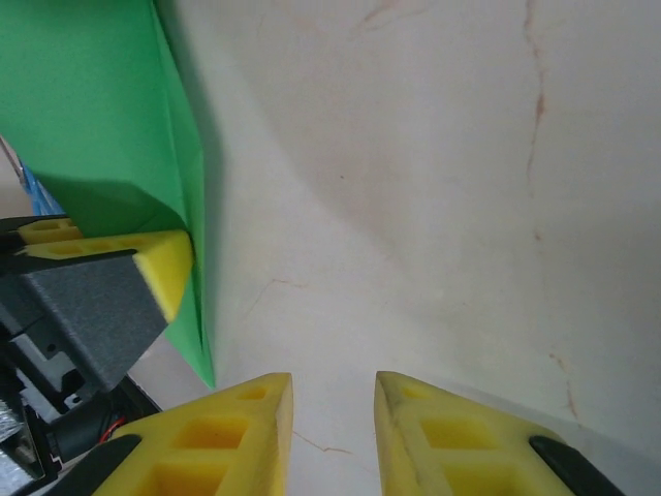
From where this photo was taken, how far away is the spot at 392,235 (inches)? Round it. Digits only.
4

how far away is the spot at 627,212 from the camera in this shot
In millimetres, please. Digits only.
64

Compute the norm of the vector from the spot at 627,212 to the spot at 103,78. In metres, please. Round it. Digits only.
0.16

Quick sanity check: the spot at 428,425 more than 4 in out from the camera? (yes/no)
no

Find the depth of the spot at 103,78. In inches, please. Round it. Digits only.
6

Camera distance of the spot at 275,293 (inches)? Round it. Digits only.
6

